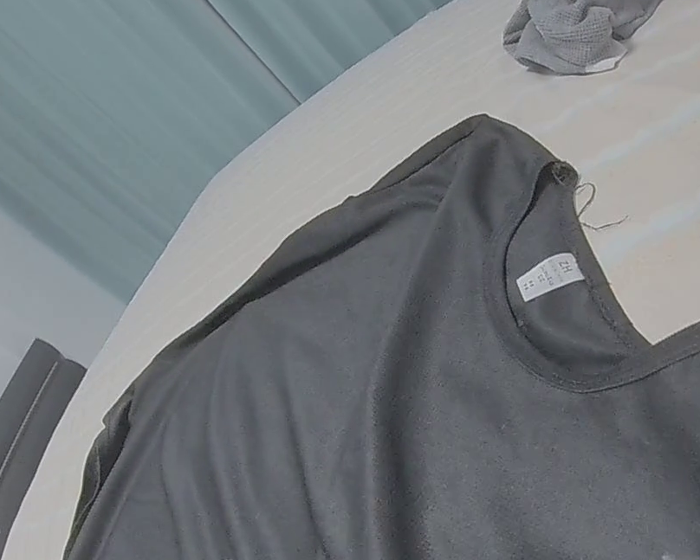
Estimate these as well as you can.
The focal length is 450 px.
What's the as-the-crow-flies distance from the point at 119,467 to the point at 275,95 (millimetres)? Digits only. 1529
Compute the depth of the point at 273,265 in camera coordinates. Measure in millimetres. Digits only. 419
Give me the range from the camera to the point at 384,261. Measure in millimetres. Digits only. 329
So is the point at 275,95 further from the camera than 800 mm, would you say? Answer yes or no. yes
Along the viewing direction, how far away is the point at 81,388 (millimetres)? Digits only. 908
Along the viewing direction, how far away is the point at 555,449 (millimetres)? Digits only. 145
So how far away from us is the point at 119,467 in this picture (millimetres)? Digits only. 414
